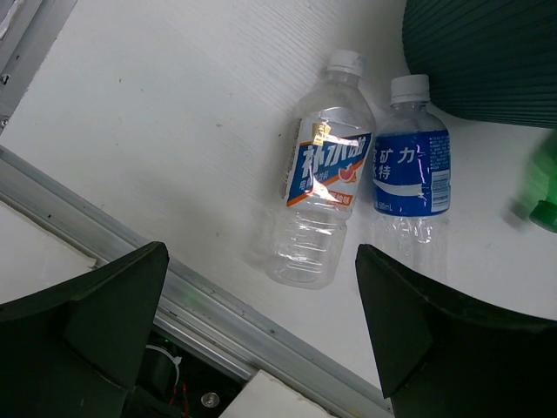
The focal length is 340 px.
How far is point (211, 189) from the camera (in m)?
0.33
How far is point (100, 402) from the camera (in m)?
0.10
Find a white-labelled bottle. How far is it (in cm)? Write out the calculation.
Position in the image: (333, 126)
Edges: (301, 286), (348, 50)
Apparent size = sqrt((348 - 301)^2 + (286 - 50)^2) = 241 px
Real size: about 19.4 cm
Distance from the camera = focal length * real size / apparent size = 340 * 19.4 / 241 = 27.4 cm
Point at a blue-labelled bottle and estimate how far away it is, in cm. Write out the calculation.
Position in the image: (411, 176)
Edges: (372, 178), (449, 178)
Apparent size = 449 - 372 = 77 px
Real size: about 6.1 cm
Distance from the camera = focal length * real size / apparent size = 340 * 6.1 / 77 = 26.9 cm
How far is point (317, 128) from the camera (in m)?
0.26
